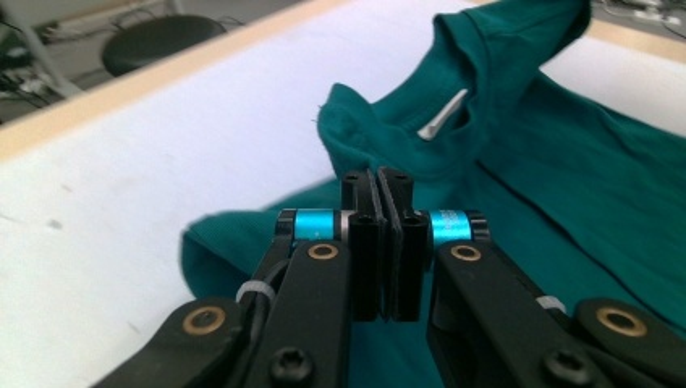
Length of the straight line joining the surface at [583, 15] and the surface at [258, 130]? 9.6 in
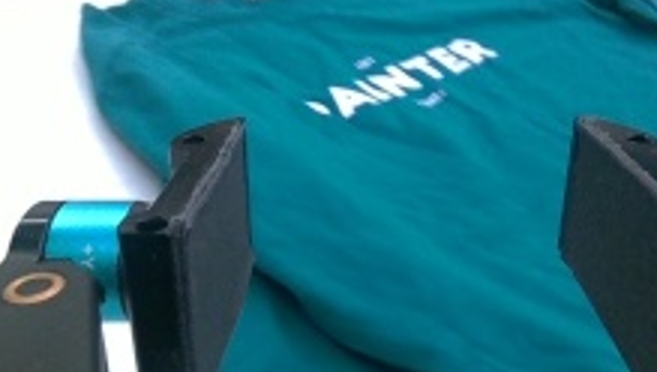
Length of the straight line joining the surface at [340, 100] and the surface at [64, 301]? 10.9 in
